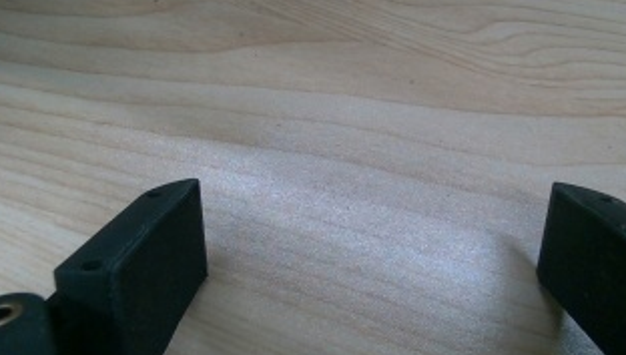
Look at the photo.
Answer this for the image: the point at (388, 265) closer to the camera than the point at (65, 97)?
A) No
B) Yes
B

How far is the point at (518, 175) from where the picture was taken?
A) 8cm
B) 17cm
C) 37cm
B

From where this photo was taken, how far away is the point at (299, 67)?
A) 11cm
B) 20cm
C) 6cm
B

